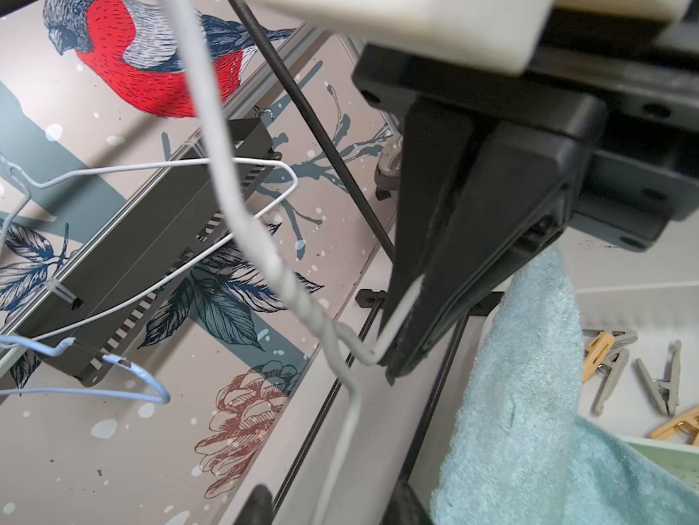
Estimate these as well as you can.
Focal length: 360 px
Are the gripper fingertips closer than 7.3 in to the grey plastic clothespin near [656, 387]? Reply YES or NO.
NO

